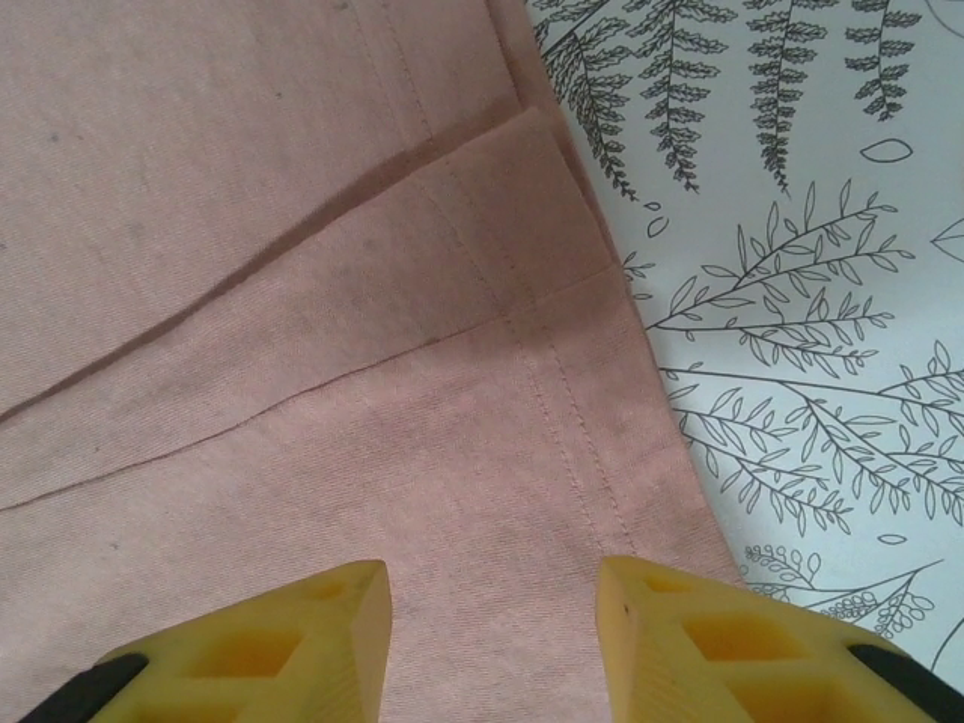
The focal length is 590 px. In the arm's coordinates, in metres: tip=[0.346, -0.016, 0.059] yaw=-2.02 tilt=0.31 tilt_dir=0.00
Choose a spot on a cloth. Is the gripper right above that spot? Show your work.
Cloth: at (320, 324)
Where the gripper would land: (517, 480)
Error right in the picture ≈ -0.046 m
Error up in the picture ≈ 0.037 m
Picture right, in the arm's axes = (cos(yaw), sin(yaw)) = (cos(-2.02), sin(-2.02)) = (-0.434, -0.901)
Picture up, in the arm's axes = (-sin(yaw), cos(yaw)) = (0.901, -0.434)
Move = error right × picture right + error up × picture up = -0.046 × (-0.434, -0.901) + 0.037 × (0.901, -0.434) = (0.053, 0.025) m
New position = tip + move = (0.346, -0.016) + (0.053, 0.025) = (0.399, 0.009) m
Length of the move = √(0.053² + 0.025²) = 0.059 m
Lined up (within 0.02 m)? 0.059 ≥ 0.02, so no
